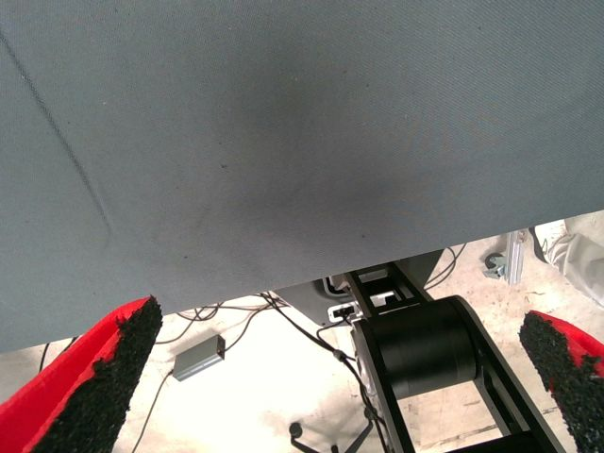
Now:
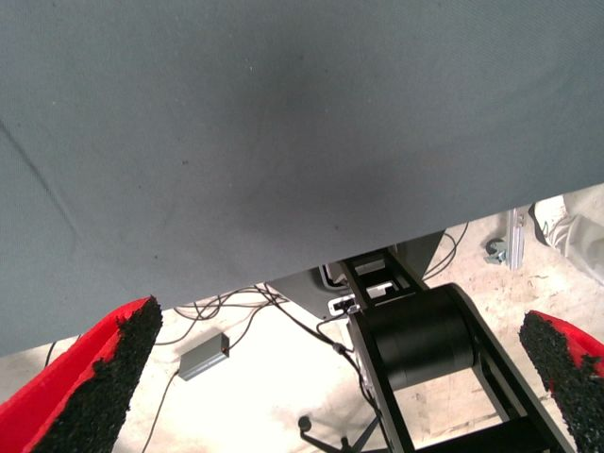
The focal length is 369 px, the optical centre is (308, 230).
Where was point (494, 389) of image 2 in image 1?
[496, 402]
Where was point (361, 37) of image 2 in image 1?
[403, 55]
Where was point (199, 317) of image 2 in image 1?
[197, 318]
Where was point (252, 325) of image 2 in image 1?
[249, 327]
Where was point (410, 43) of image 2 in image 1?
[448, 63]
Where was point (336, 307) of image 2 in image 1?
[335, 314]
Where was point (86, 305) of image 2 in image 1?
[112, 301]
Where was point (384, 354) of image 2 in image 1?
[388, 362]
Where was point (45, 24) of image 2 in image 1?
[106, 28]
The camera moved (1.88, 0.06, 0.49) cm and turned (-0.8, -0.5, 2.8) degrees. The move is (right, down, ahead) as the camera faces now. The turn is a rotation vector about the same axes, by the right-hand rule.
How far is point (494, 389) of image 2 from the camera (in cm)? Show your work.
In image 1: (496, 402)
Lens distortion: small
Corrected for the turn = (496, 402) rotated by (0.8, 0.5, -2.8) degrees = (507, 387)
Disparity in x = 507 - 494 = 13 px
Pixels from centre = 507 - 308 = 199 px
Depth = (focal length · move right - pixels from centre · move ahead) / disparity = (369 · 1.88 - 199 · 0.49) / 13 = (693.72 - 97.51) / 13 = 596.21 / 13 = 45.9 cm
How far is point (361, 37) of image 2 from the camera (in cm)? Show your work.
In image 1: (403, 55)
Lens distortion: small
Corrected for the turn = (403, 55) rotated by (0.8, 0.5, -2.8) degrees = (398, 44)
Disparity in x = 398 - 361 = 37 px
Pixels from centre = 398 - 308 = 90 px
Depth = (focal length · move right - pixels from centre · move ahead) / disparity = (369 · 1.88 - 90 · 0.49) / 37 = (693.72 - 44.1) / 37 = 649.62 / 37 = 17.6 cm
